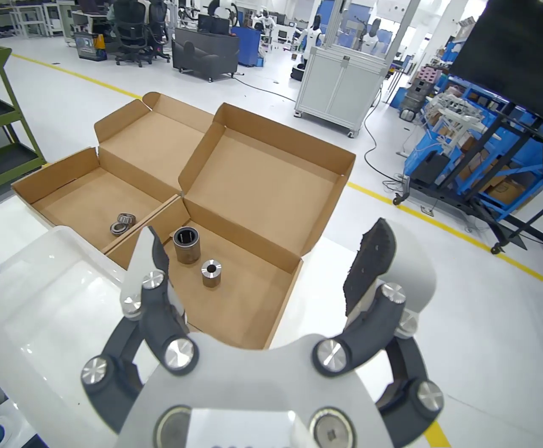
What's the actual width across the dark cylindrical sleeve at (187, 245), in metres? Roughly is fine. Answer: It's about 0.05 m across.
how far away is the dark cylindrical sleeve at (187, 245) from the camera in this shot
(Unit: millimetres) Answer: The camera is 388 mm from the dark cylindrical sleeve at (187, 245).
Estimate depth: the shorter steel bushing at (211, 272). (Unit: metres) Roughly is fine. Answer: Roughly 0.40 m.
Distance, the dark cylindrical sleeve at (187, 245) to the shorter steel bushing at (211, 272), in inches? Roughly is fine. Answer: About 3 in, straight-line.
